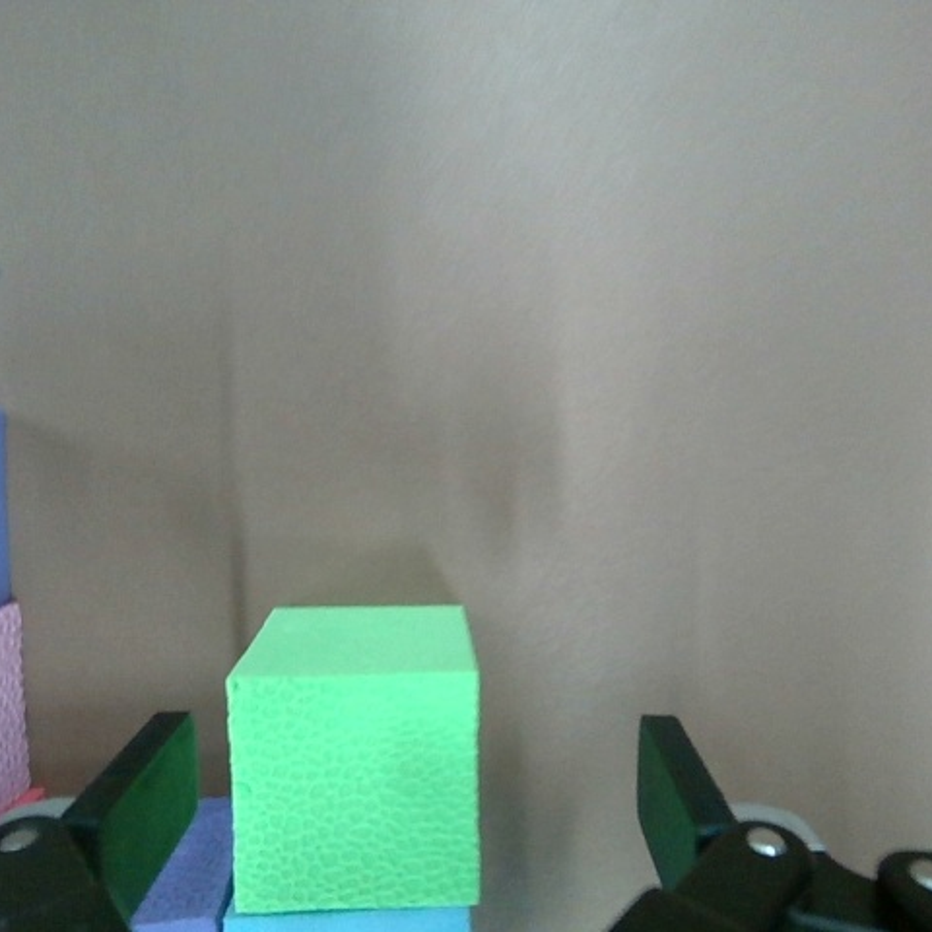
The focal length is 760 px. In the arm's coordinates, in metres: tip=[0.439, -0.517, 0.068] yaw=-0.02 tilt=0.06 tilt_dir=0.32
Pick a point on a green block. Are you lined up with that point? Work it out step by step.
Green block: at (352, 699)
Spot straight below the gripper: (417, 752)
Offset right in the image: about -0.014 m
Offset up in the image: about 0.013 m
Image right, in the arm's axes = (cos(yaw), sin(yaw)) = (cos(-0.02), sin(-0.02)) = (1.000, -0.020)
Image up, in the arm's axes = (-sin(yaw), cos(yaw)) = (0.020, 1.000)
Move = offset right * image right + offset up * image up = -0.014 * (1.000, -0.020) + 0.013 * (0.020, 1.000) = (-0.014, 0.013) m
Target = tip + move = (0.439, -0.517) + (-0.014, 0.013) = (0.425, -0.504) m
Distance to move = sqrt((-0.014)^2 + 0.013^2) = 0.019 m
Lined up (within 0.02 m)? 0.019 < 0.02, so yes
